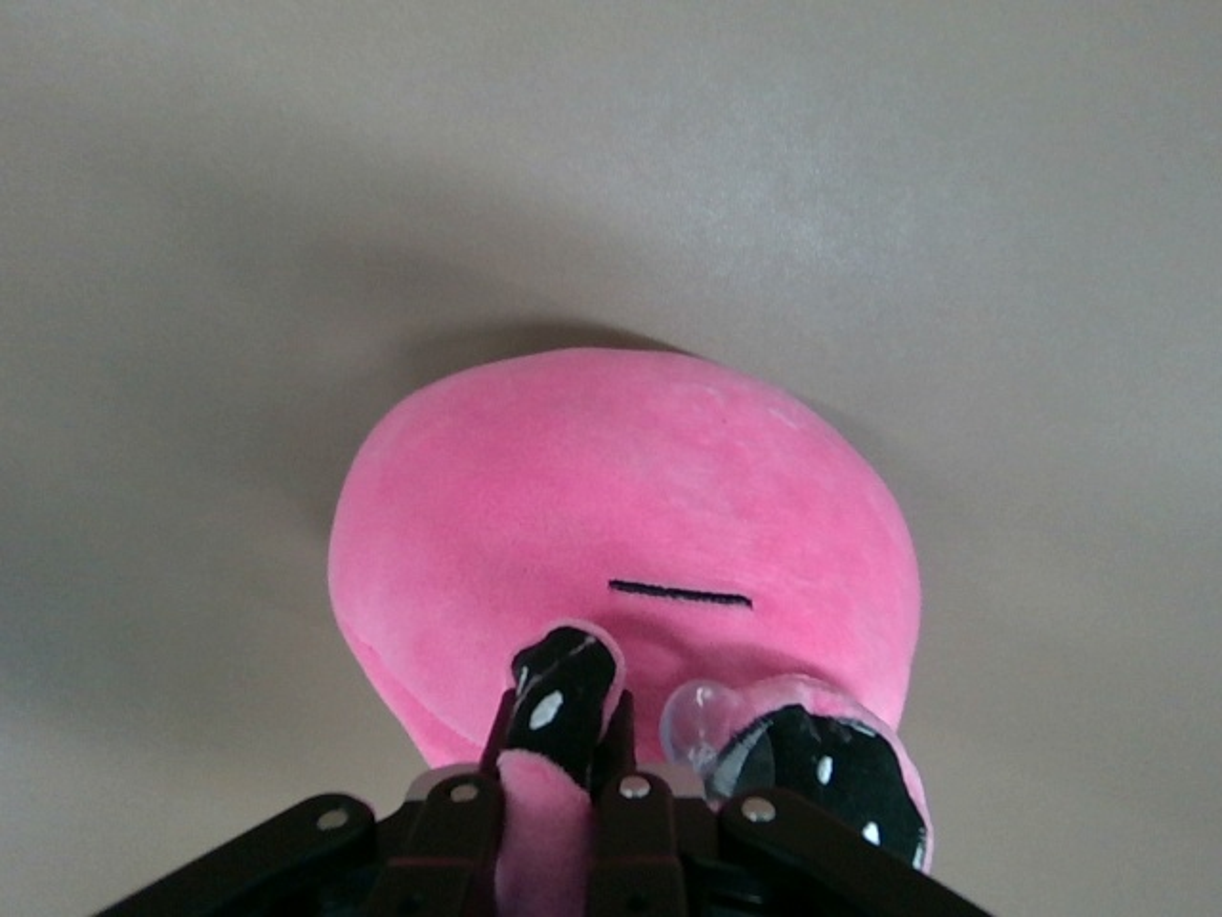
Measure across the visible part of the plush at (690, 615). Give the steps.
Actual size ~ 17.1 cm
Edges: (358, 656), (917, 588)
Size in pixels = sqrt((917 - 358)**2 + (656 - 588)**2) = 563 px
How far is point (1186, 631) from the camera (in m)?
0.322
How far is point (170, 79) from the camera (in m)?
0.244
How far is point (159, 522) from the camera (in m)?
0.296
